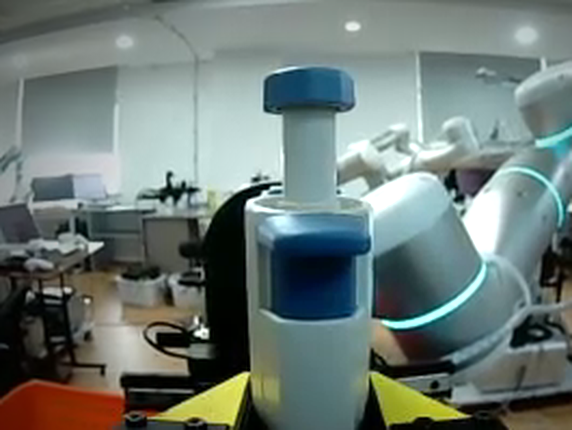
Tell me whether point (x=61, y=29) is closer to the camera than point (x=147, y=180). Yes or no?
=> yes
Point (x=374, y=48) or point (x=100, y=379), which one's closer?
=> point (x=100, y=379)
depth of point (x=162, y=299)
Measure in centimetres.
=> around 369 cm
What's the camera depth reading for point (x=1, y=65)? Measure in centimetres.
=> around 472 cm
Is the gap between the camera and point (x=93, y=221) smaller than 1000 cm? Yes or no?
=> yes
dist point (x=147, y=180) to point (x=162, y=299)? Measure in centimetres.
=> around 213 cm
